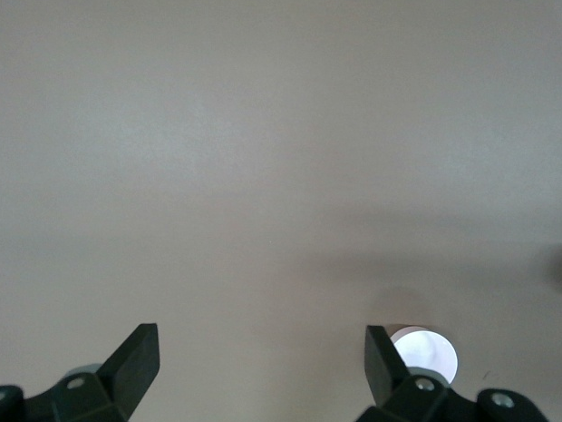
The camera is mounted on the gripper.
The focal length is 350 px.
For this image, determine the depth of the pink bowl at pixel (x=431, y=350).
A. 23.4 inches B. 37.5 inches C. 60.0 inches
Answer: A.
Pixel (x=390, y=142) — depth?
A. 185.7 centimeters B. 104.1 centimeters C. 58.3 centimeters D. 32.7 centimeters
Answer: C.
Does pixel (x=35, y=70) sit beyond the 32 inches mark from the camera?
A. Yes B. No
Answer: B.
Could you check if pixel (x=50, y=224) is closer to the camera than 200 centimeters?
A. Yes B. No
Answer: A.
